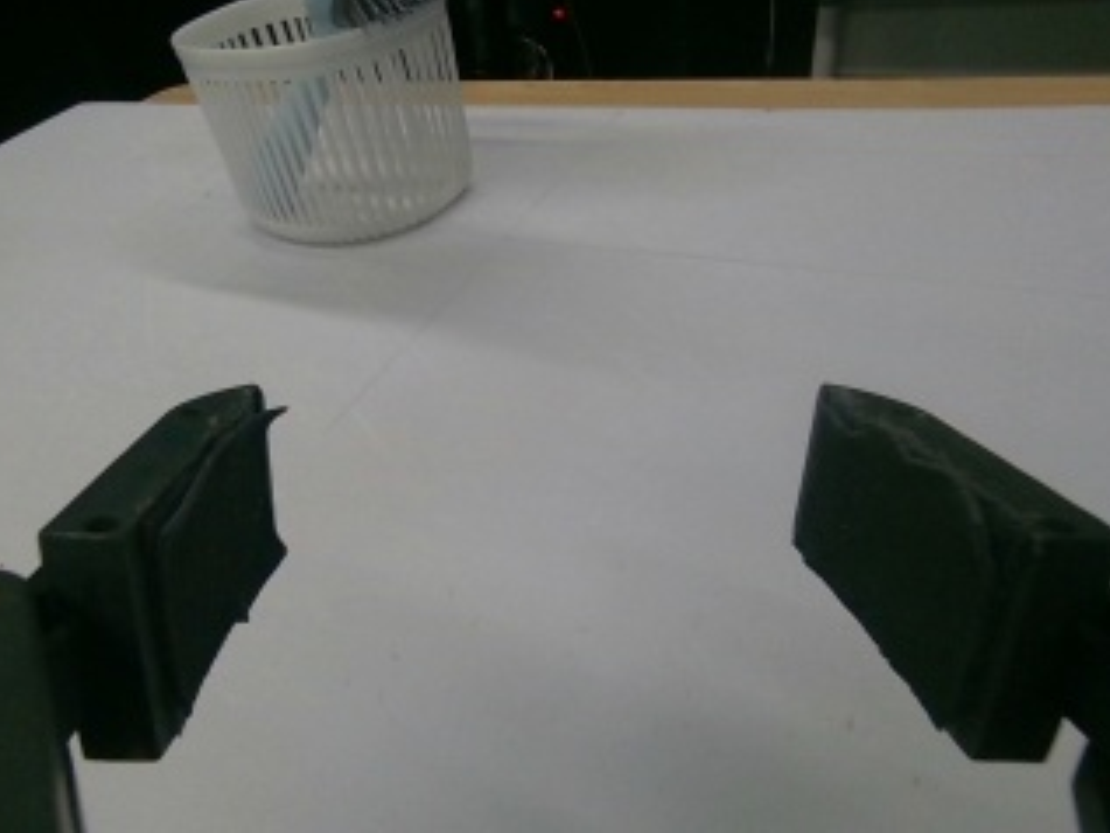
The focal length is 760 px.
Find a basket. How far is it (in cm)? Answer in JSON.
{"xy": [334, 124], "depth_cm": 32.0}
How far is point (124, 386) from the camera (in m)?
0.31
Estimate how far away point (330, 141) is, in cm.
32.6
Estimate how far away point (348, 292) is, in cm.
33.2
